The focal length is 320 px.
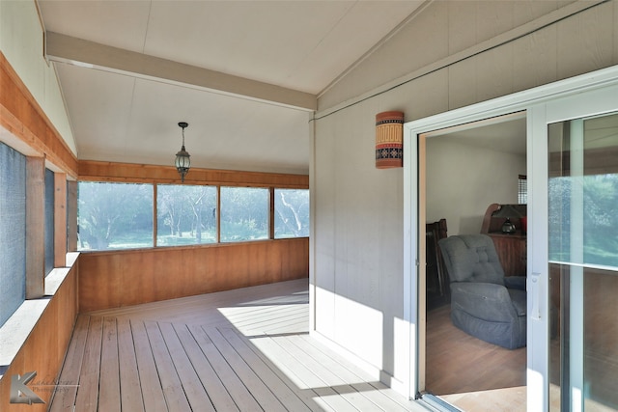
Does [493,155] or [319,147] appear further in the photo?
[493,155]

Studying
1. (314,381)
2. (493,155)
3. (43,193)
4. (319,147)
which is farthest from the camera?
(493,155)

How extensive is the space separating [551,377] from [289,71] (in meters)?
2.86

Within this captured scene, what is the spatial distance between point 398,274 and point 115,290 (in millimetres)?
4066

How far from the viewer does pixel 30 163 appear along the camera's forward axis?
2.07 m

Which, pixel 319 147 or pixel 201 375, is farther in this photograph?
pixel 319 147

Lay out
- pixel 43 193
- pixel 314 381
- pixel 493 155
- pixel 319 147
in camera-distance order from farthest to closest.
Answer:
pixel 493 155 > pixel 319 147 > pixel 314 381 > pixel 43 193

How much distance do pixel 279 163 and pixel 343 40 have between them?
3418 mm

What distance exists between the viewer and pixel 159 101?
3.24m

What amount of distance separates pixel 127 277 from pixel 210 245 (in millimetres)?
1267

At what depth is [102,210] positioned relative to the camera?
4461mm

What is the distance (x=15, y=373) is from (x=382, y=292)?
2.25m

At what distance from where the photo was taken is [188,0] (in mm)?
1957

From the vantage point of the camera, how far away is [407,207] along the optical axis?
7.70 feet

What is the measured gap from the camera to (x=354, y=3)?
6.91 ft

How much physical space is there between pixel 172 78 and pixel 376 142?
174 centimetres

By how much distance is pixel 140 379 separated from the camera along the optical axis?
2600 millimetres

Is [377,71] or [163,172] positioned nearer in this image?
[377,71]

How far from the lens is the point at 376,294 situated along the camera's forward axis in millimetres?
2652

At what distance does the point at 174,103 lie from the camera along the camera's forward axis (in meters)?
3.30

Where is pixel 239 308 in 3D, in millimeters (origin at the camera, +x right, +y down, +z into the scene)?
(-991, 1469, 4527)

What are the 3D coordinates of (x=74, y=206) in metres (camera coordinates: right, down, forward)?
(-3.13, 0.01, 4.22)

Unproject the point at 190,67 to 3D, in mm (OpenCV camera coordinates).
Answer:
(-992, -1166, 2646)
